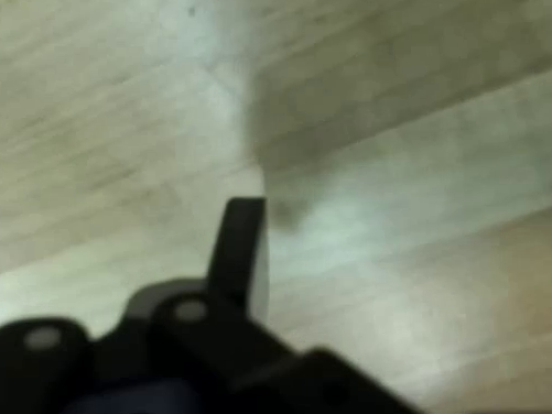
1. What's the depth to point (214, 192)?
0.173 m from the camera.
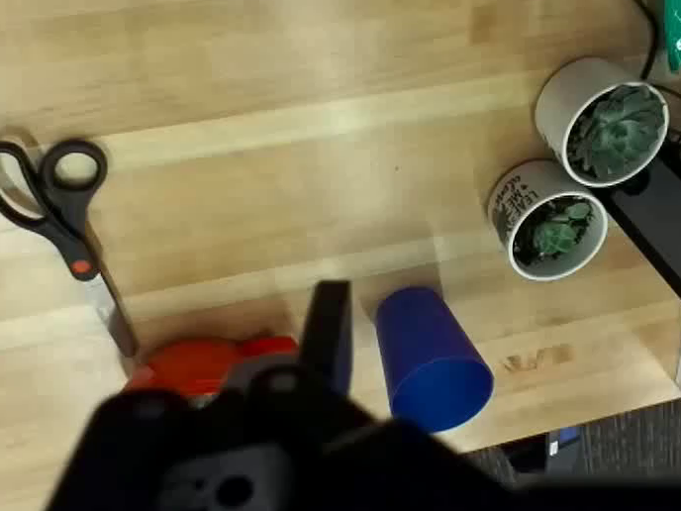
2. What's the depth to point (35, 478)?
0.653 m from the camera.
